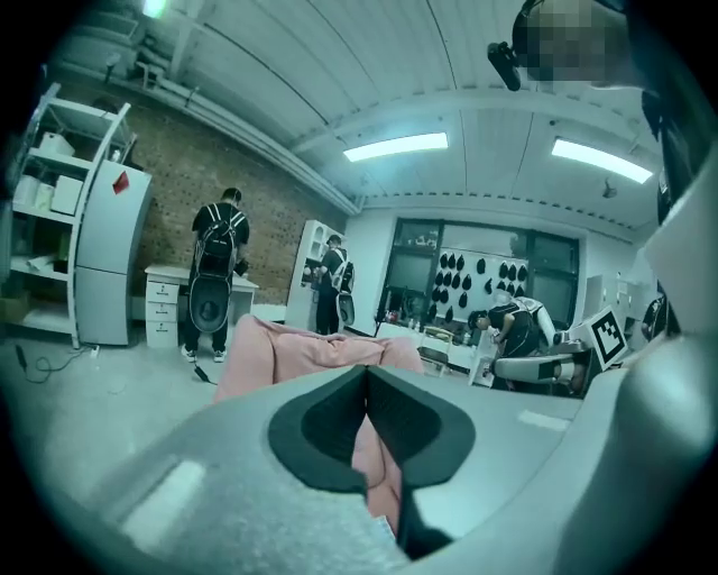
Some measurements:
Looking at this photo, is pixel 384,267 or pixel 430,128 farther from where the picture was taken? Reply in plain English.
Comparing pixel 384,267 with pixel 430,128, the object at greater depth is pixel 384,267.
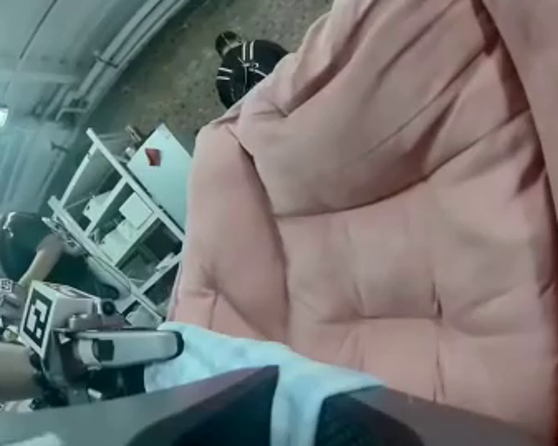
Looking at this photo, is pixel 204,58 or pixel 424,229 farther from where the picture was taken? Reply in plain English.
Comparing pixel 204,58 with pixel 424,229, the object at greater depth is pixel 204,58.
